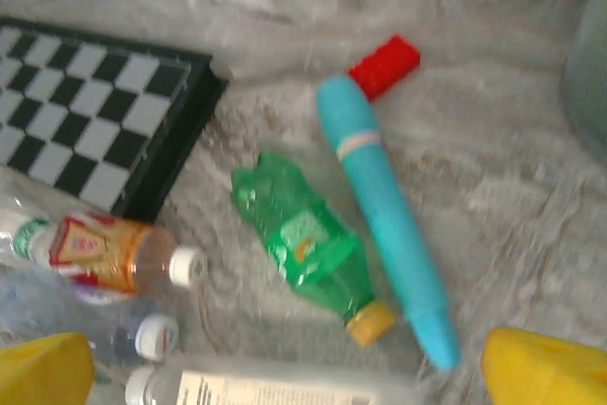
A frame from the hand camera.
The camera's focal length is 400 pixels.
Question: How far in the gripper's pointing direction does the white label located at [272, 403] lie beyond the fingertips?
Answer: Roughly 0.094 meters

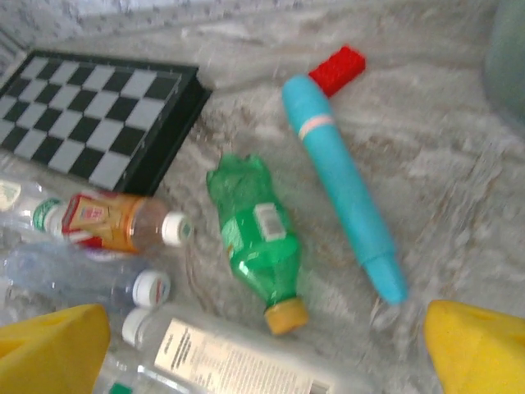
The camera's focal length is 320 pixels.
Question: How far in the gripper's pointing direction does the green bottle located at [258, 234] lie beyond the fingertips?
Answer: Roughly 0.142 meters

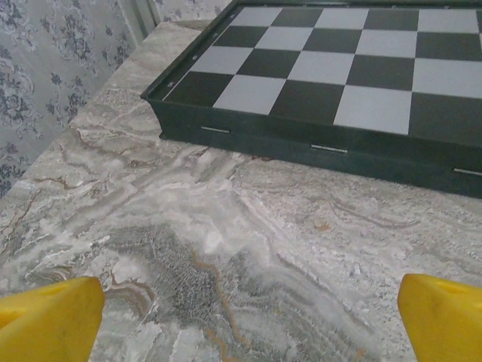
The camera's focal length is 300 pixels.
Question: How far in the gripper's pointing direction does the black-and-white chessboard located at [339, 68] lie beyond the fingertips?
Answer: Roughly 0.151 meters

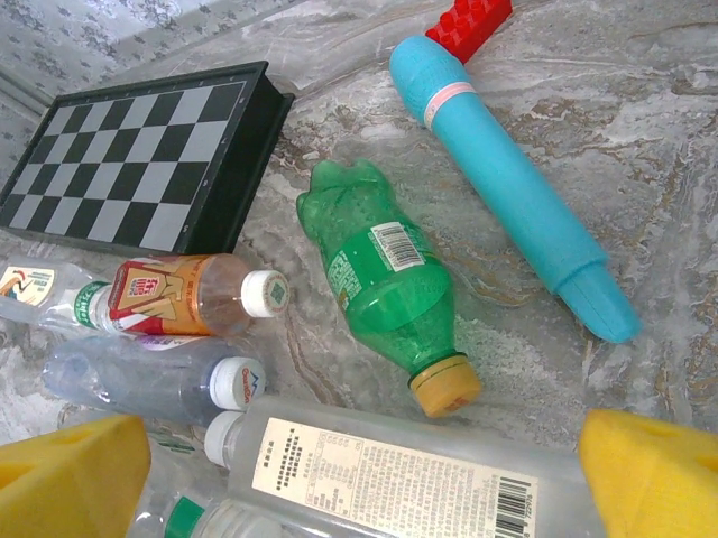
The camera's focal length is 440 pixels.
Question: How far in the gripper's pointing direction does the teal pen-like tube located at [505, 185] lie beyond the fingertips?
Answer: Roughly 0.163 meters

